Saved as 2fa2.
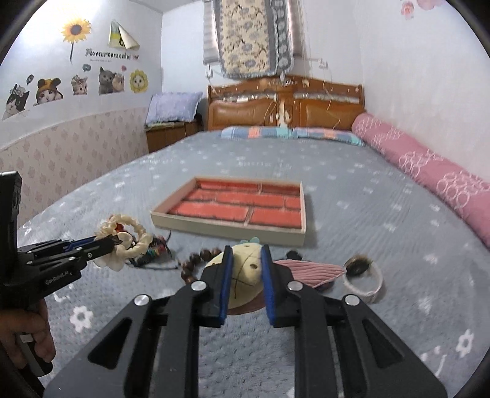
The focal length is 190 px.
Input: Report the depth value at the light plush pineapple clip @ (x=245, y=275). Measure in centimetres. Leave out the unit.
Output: 10.7
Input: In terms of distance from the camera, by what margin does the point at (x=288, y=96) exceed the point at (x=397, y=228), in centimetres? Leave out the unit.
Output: 144.9
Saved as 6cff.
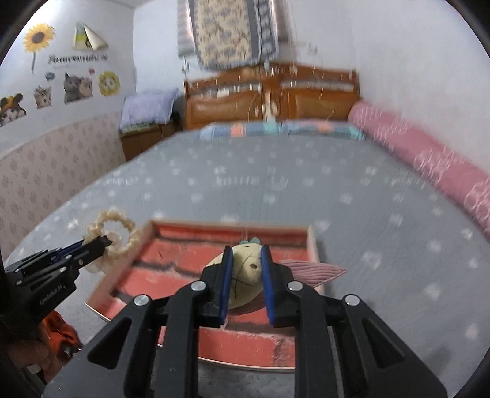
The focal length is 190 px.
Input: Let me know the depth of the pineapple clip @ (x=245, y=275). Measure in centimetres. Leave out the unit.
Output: 11.2
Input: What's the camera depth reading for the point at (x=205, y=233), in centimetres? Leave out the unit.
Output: 36.4
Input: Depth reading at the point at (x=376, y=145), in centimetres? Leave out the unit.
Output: 100.1
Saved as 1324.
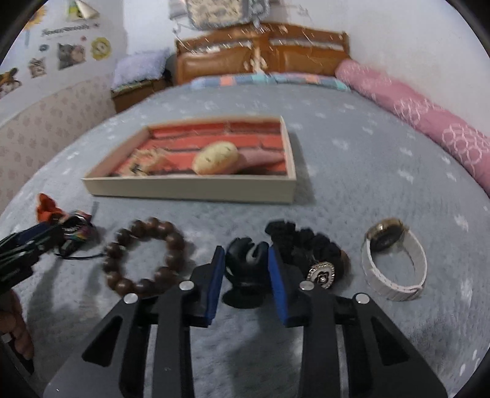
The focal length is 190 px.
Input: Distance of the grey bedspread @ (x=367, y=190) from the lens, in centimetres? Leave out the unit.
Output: 21.7
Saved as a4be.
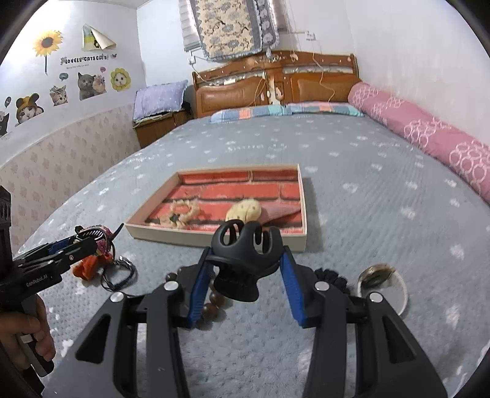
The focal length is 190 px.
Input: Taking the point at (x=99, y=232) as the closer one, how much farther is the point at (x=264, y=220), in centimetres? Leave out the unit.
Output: 11.2
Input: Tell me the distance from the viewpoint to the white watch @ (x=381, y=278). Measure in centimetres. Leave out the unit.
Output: 16.9
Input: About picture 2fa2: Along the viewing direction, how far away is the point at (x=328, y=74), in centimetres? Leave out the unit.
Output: 160.4
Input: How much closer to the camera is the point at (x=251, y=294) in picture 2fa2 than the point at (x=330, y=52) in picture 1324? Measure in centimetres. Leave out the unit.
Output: 117.8
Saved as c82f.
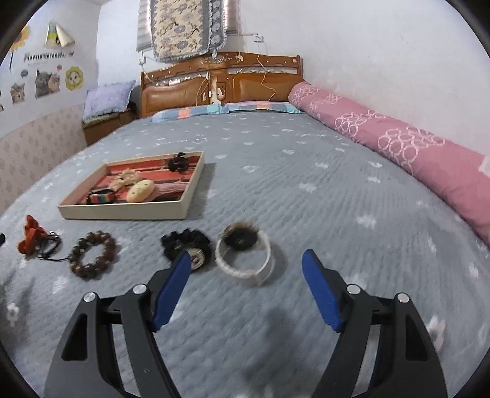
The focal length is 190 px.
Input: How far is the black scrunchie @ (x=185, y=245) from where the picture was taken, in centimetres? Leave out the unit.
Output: 21.3
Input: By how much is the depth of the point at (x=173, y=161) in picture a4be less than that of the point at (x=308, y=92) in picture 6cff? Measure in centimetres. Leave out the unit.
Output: 78.2
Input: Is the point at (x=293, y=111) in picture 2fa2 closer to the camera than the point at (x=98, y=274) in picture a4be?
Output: no
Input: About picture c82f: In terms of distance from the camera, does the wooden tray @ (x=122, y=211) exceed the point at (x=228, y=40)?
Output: no
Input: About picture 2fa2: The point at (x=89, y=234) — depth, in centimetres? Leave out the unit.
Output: 34.8
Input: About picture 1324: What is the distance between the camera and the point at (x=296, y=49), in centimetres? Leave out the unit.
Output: 133.0
